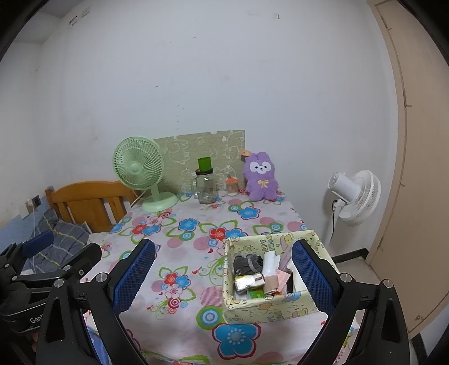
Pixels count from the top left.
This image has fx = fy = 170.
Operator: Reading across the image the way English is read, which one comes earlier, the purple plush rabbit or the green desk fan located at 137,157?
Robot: the green desk fan
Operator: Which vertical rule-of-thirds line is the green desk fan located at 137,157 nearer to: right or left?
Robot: left
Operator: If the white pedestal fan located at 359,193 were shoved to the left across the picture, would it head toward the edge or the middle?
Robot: the middle
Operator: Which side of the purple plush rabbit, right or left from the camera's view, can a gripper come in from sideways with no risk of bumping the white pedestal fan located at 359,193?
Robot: left
